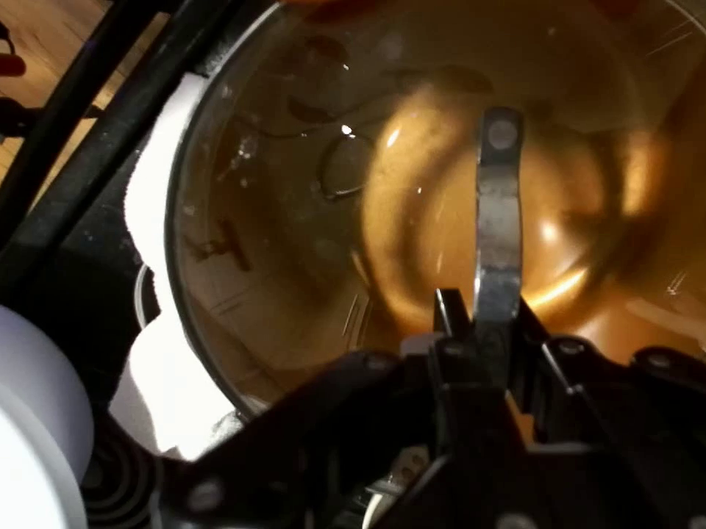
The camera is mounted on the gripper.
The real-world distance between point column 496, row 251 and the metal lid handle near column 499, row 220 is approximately 0.9 centimeters.
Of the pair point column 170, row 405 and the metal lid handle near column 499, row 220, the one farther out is point column 170, row 405.
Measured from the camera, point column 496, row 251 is 14.4 centimeters away.
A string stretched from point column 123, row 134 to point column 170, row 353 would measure 14.7 centimeters.
